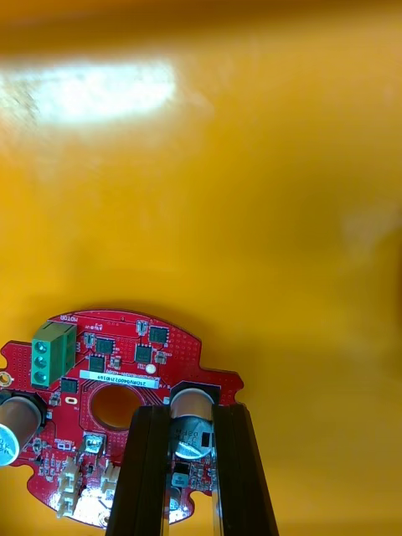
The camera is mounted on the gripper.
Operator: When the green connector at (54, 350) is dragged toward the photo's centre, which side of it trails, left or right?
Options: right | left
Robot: left
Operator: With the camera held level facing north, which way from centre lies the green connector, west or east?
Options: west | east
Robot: west
